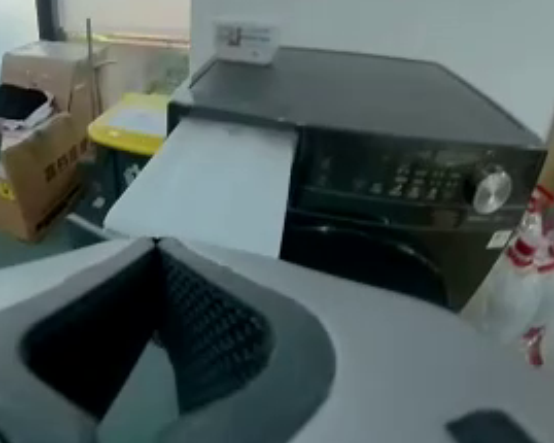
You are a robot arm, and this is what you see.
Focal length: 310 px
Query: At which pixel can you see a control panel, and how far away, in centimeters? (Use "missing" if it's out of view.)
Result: (412, 174), 45.0 centimetres
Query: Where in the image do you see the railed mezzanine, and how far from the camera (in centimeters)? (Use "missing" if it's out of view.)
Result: missing
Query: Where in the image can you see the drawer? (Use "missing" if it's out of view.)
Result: (217, 174)
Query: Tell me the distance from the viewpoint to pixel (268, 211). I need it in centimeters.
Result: 35.3
